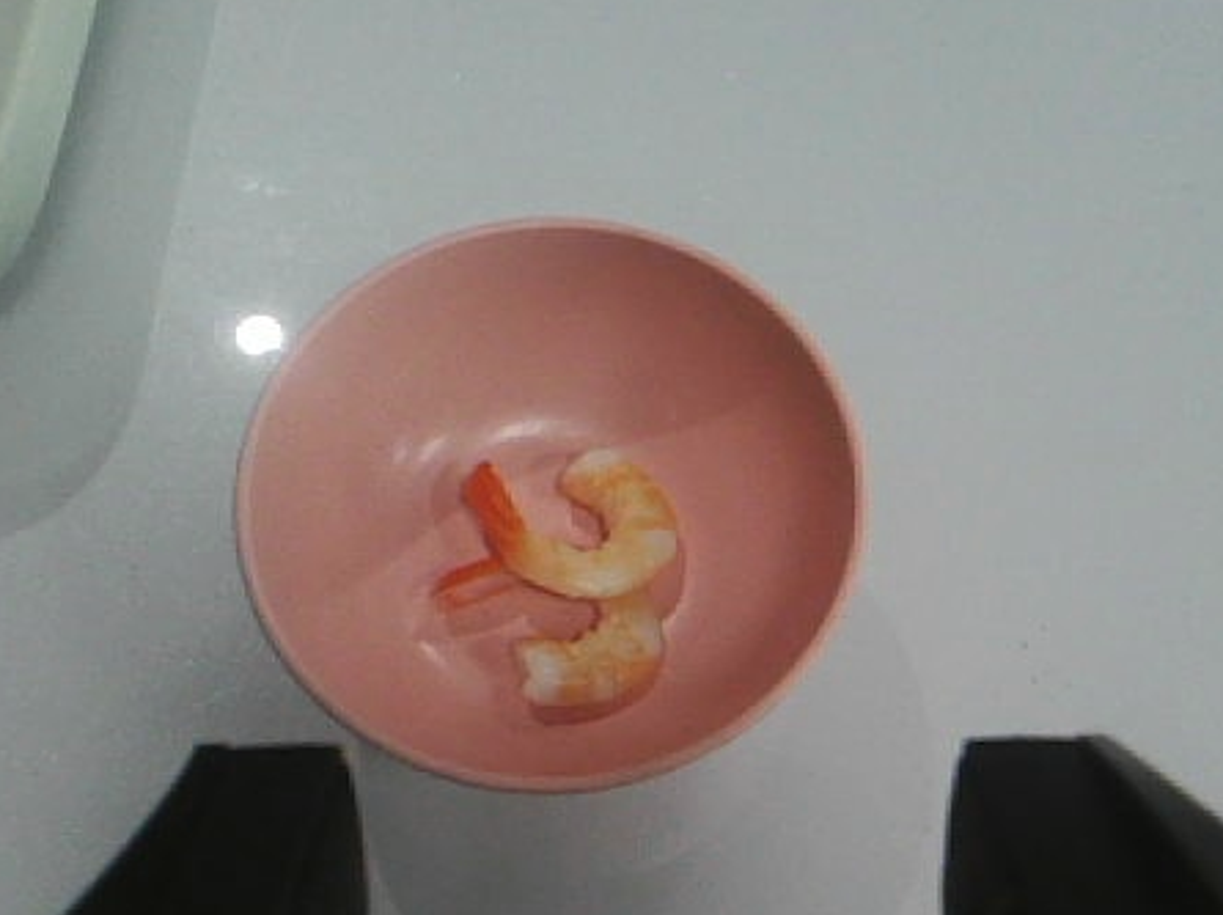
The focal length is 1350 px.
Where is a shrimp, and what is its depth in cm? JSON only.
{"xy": [611, 660], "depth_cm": 32.0}
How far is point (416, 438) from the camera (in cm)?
33.6
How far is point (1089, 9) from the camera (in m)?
0.429
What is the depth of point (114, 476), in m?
0.353
